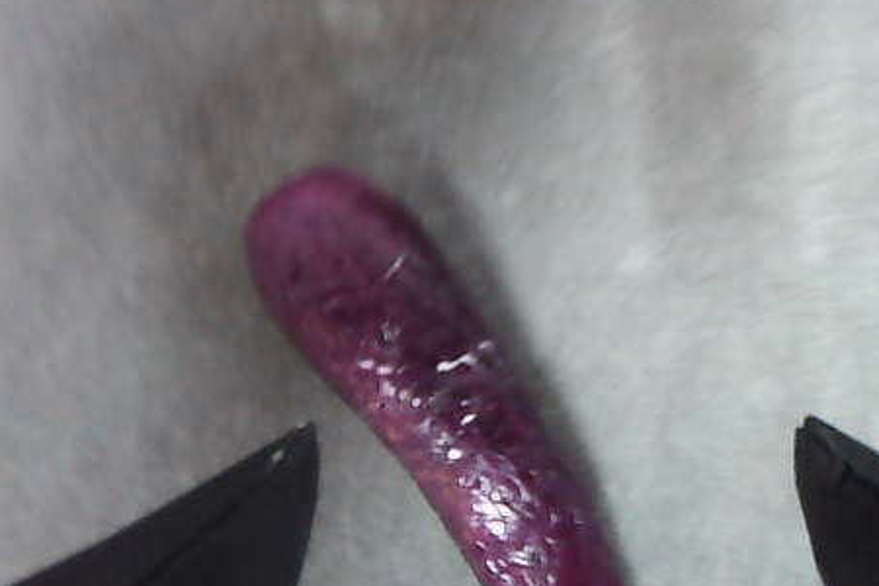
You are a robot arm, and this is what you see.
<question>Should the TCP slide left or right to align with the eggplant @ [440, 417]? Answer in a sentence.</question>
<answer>With the gripper as reference, the eggplant @ [440, 417] sits to the left.</answer>
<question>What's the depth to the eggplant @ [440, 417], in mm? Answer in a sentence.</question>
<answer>The camera is separated from the eggplant @ [440, 417] by 188 mm.</answer>
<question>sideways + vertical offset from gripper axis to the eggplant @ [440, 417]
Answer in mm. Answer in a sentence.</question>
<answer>To center the eggplant @ [440, 417] on the tool axis, the gripper moves 25 mm to the left and 23 mm down.</answer>
